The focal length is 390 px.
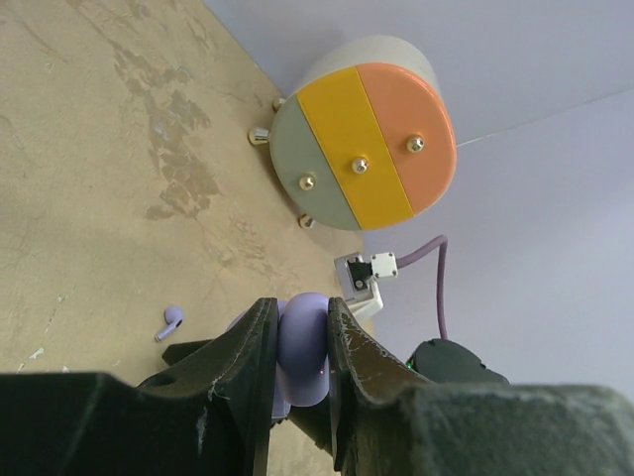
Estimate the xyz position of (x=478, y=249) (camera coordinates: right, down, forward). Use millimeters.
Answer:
(321, 16, 786)

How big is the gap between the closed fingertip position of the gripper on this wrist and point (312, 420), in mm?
156

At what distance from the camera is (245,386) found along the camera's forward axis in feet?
0.276

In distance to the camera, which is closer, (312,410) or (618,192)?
(312,410)

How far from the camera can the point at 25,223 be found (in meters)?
0.248

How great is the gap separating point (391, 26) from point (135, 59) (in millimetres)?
396

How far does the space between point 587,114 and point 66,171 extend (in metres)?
0.908

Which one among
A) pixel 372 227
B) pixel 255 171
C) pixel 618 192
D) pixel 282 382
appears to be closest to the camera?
pixel 282 382

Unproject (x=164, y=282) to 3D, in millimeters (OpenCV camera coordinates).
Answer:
(-140, 36, 341)

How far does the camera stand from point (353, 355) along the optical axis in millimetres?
89

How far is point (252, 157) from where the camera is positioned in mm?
527

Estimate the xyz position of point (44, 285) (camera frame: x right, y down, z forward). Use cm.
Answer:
(-18.2, 2.9, 24.9)

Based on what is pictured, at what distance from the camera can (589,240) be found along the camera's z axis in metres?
0.703

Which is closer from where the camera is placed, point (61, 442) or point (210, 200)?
point (61, 442)

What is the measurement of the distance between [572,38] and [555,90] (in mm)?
127

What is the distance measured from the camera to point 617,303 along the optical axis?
65.5 centimetres

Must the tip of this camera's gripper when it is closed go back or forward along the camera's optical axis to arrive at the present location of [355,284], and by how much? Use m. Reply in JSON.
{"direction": "forward", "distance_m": 0.148}

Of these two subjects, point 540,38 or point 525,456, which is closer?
point 525,456

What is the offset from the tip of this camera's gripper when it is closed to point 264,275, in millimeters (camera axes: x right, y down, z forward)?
(-65, 18, 338)

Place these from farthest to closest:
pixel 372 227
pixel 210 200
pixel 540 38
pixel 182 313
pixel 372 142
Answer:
1. pixel 540 38
2. pixel 372 227
3. pixel 372 142
4. pixel 210 200
5. pixel 182 313

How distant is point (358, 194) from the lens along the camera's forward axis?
0.534 meters

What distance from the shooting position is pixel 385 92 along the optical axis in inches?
17.51

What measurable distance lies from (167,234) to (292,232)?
245mm

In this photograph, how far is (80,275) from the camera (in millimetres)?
273

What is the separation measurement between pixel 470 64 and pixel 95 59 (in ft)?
1.945

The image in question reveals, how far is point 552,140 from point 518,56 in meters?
0.218

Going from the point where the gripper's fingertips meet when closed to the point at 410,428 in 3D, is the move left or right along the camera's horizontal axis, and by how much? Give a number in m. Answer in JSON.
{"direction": "right", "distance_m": 0.017}
